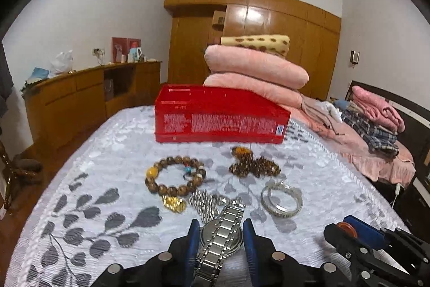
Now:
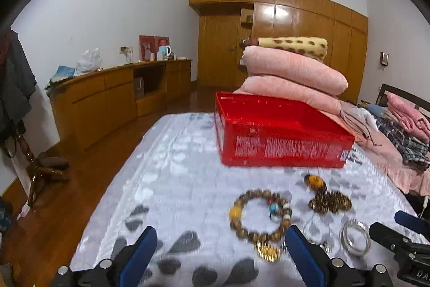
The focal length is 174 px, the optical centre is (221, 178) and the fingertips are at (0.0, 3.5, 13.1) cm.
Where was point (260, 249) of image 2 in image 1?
[166, 200]
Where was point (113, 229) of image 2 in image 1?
[60, 190]
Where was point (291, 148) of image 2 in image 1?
[217, 123]
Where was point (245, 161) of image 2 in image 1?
[174, 137]
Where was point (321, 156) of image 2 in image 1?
[252, 130]
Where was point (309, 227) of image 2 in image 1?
[225, 187]
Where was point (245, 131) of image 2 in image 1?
[171, 109]
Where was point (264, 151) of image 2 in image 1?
[191, 127]
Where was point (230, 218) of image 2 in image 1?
[146, 176]
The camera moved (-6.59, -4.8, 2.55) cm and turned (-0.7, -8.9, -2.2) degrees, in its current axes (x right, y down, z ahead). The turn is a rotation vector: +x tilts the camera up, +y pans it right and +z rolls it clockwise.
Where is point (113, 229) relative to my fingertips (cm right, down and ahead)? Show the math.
Same point in image 1: (60, 190)
Lens distortion: too large to triangulate
Estimated depth: about 15.4 cm
Right of the camera: about -11.5 cm
Down from the camera: about 5.3 cm
Offset = (right, down, depth) - fingertips = (-11.5, 5.3, 15.4) - (0.0, 3.5, 13.1) = (-11.5, 1.8, 2.3) cm
Would the fingertips close on that exact spot? no
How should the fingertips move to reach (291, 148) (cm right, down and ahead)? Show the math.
Same point in image 1: (217, 123)
Lens distortion: too large to triangulate
Estimated depth: about 24.4 cm
Right of the camera: about 10.6 cm
Down from the camera: about -4.5 cm
Offset = (right, down, depth) - fingertips = (10.6, -4.5, 24.4) - (0.0, 3.5, 13.1) = (10.6, -8.0, 11.3) cm
Would the fingertips close on that exact spot? no
